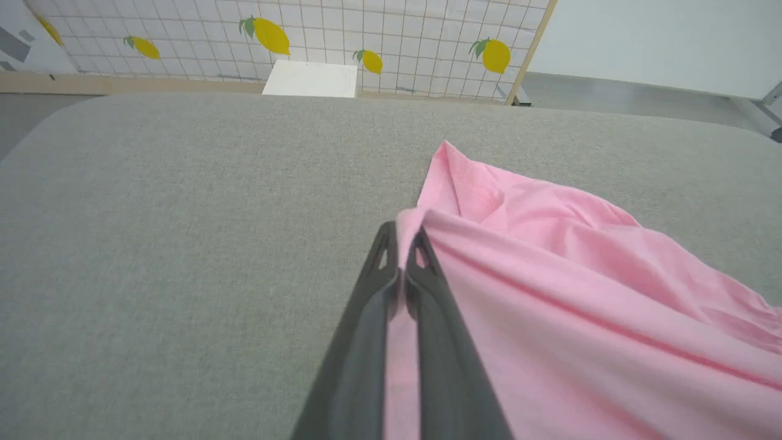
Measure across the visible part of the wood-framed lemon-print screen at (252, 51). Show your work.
Actual span ≈ 112.6 cm
Endpoints: (66, 51), (528, 51)
Span in pixels = 528 - 66 = 462 px
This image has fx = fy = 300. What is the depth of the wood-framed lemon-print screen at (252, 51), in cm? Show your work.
Distance from the camera = focal length × actual span / span in pixels = 300 × 112.6 / 462 = 73.1 cm
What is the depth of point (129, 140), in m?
0.296
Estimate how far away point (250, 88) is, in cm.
79.2
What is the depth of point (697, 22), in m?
0.809
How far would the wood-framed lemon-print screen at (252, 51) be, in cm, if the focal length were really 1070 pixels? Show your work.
Distance from the camera = focal length × actual span / span in pixels = 1070 × 112.6 / 462 = 260.8 cm
